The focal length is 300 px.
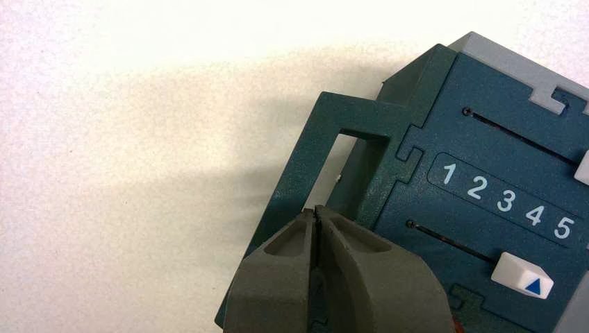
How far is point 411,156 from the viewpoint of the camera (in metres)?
0.13

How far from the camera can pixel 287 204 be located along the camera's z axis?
13.5cm

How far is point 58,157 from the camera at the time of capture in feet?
0.71

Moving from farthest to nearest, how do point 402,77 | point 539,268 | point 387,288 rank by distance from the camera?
1. point 402,77
2. point 539,268
3. point 387,288

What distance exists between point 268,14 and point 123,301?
9.39 inches

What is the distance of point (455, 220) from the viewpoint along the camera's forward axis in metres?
0.14

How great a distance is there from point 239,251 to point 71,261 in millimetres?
127

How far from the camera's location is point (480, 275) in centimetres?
13.8

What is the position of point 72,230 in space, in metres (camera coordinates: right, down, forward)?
(-0.165, 0.047, 0.222)

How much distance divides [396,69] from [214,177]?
0.15 metres

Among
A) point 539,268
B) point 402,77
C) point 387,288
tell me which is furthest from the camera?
point 402,77

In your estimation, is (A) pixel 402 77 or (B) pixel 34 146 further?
(B) pixel 34 146

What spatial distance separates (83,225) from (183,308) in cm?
9.6

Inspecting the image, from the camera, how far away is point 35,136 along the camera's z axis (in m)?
0.22

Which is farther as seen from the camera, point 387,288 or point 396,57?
point 396,57

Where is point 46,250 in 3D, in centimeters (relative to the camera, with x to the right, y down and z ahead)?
(-18.5, 6.2, 22.3)

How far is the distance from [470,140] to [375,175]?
1.78 inches

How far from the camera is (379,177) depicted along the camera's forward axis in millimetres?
134

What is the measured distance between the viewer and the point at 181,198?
221 millimetres

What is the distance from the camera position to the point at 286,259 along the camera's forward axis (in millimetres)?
85

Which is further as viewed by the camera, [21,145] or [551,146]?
[21,145]

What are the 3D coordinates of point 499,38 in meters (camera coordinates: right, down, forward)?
(0.149, -0.093, 0.215)

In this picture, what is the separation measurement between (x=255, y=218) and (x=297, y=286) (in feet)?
0.50
